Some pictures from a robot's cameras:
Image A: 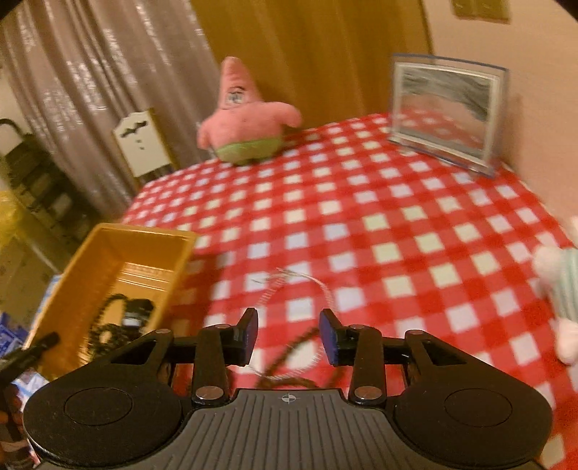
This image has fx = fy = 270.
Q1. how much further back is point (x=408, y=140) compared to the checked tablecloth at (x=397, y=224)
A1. 9.5 cm

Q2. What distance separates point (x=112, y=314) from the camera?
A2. 34.6 cm

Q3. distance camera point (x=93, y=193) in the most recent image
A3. 178.0 cm

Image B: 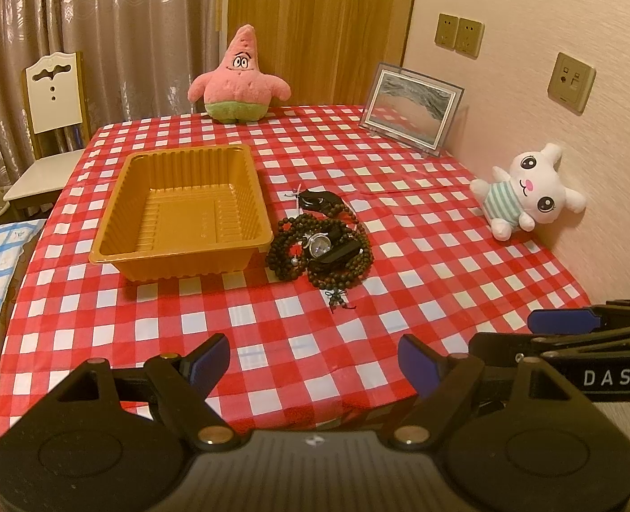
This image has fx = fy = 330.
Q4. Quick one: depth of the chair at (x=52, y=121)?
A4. 120.3 cm

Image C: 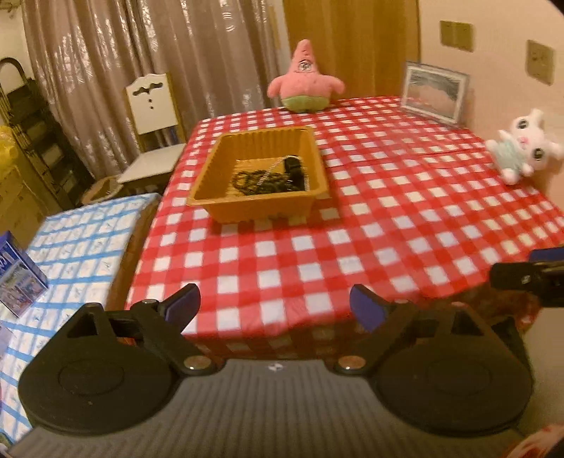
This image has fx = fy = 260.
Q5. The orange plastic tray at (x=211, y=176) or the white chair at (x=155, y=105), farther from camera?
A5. the white chair

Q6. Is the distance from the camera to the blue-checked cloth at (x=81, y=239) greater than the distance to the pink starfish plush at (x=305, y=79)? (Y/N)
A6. Y

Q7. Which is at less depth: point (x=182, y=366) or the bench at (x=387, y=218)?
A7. point (x=182, y=366)

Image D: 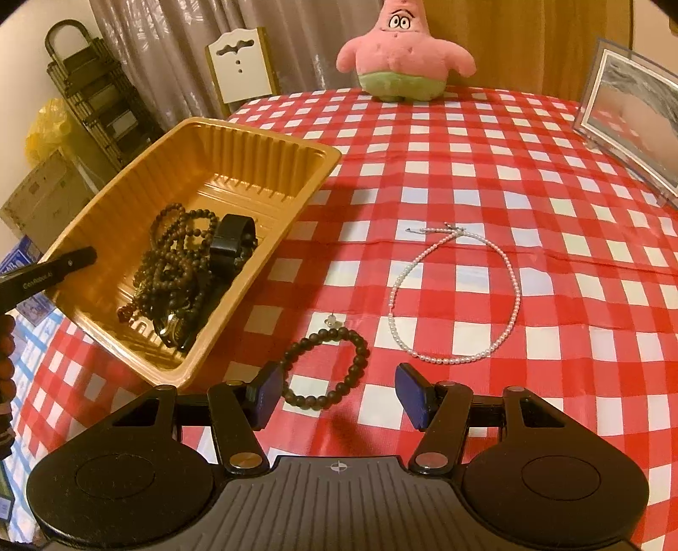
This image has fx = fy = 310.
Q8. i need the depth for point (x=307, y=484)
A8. 5.1 cm

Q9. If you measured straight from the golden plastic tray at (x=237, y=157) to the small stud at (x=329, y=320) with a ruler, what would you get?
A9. 23.4 cm

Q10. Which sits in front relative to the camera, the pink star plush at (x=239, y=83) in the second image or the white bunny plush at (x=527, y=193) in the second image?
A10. the white bunny plush

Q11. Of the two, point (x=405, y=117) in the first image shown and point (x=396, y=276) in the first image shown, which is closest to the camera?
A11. point (x=396, y=276) in the first image shown

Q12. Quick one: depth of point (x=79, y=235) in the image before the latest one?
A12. 96.4 cm

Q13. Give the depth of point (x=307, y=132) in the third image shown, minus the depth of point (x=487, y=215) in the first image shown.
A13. 25.4 cm

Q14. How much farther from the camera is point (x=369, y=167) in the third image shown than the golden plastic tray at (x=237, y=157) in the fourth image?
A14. 17.6 cm

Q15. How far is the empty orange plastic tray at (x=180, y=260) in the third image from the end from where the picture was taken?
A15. 36.7 cm

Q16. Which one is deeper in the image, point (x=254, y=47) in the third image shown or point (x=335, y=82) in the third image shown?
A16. point (x=254, y=47) in the third image shown

